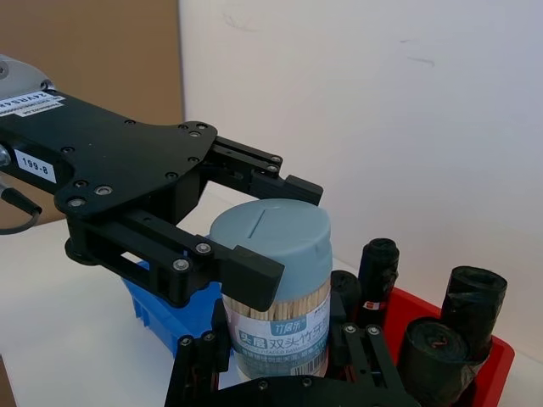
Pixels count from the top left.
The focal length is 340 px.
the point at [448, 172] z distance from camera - 44.4 centimetres.
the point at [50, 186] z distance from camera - 14.0 centimetres.
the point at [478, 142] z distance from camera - 41.0 centimetres.
